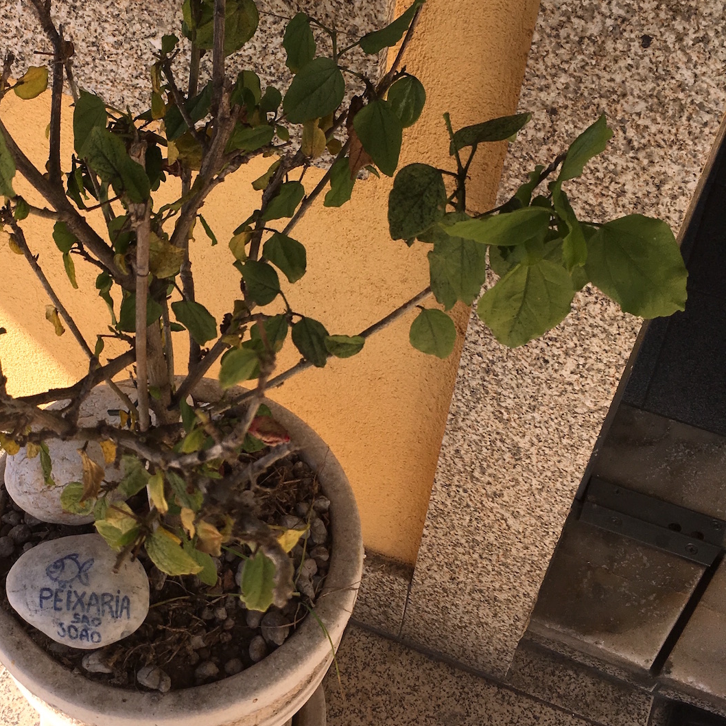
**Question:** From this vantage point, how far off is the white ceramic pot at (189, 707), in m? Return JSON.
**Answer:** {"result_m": 1.46}

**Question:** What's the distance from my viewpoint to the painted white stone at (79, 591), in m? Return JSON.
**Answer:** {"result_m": 1.48}

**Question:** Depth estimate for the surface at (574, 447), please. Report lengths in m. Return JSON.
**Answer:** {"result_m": 1.60}

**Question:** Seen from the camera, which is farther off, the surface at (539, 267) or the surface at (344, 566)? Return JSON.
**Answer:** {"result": "surface at (344, 566)"}

